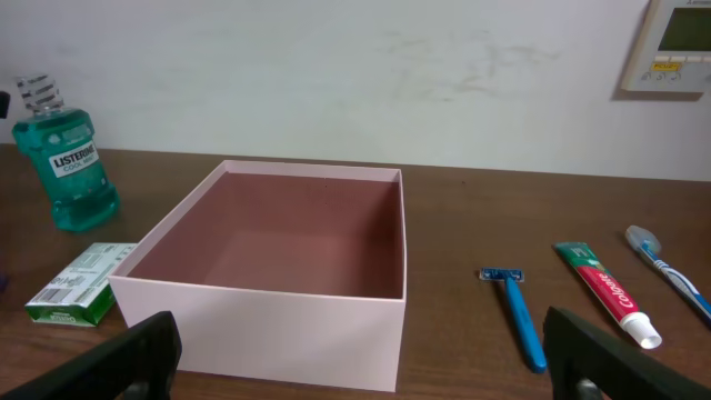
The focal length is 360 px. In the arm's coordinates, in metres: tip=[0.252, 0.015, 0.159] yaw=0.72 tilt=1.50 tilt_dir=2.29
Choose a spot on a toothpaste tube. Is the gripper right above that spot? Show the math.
Toothpaste tube: at (606, 291)
Going straight down, the gripper lands: below the picture
Offset right in the picture ~ 0.237 m
Offset up in the picture ~ 0.184 m
Picture right, in the arm's axes = (cos(yaw), sin(yaw)) = (cos(0.72), sin(0.72)) = (0.752, 0.659)
Picture up, in the arm's axes = (-sin(yaw), cos(yaw)) = (-0.659, 0.752)
Move = offset right * picture right + offset up * picture up = 0.237 * (0.752, 0.659) + 0.184 * (-0.659, 0.752) = (0.057, 0.295) m
New position = tip + move = (0.252, 0.015) + (0.057, 0.295) = (0.309, 0.310) m
Distance to move = sqrt(0.057**2 + 0.295**2) = 0.300 m
Lined up (within 0.02 m)? 0.300 >= 0.02, so no
